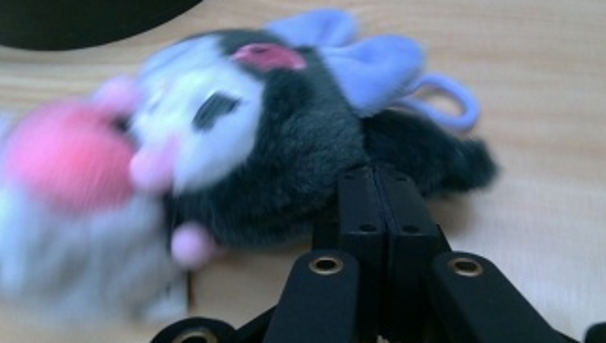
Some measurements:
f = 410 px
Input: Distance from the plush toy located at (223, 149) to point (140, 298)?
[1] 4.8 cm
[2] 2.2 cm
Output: 1
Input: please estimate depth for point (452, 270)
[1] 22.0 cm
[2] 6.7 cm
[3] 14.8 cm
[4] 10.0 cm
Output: 2
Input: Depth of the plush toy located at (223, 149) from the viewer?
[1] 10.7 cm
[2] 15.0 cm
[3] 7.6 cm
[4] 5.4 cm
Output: 1
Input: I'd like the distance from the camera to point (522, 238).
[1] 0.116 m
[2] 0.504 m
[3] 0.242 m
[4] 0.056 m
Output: 1
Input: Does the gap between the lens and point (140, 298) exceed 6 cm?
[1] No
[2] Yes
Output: 2
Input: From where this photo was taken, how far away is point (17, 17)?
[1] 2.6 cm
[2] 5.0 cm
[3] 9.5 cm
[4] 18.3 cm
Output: 4
